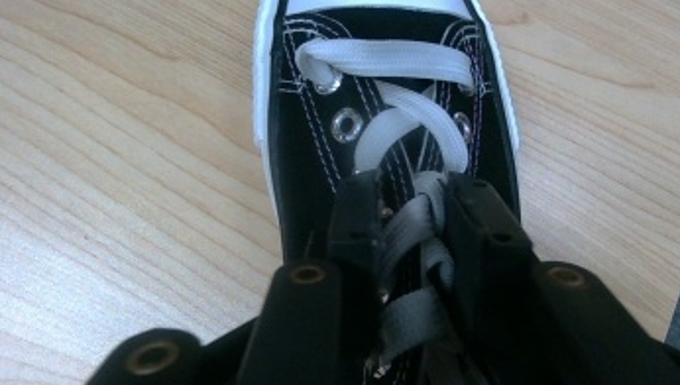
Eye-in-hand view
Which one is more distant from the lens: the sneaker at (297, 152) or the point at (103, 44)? point at (103, 44)
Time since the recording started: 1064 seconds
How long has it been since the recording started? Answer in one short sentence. It has been 1064 seconds since the recording started.
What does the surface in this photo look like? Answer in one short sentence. It is a light surface with a wood-grain look.
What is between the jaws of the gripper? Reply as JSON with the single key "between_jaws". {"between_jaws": "shoelaces"}
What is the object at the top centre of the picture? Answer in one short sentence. It is a black sneaker with white trim.
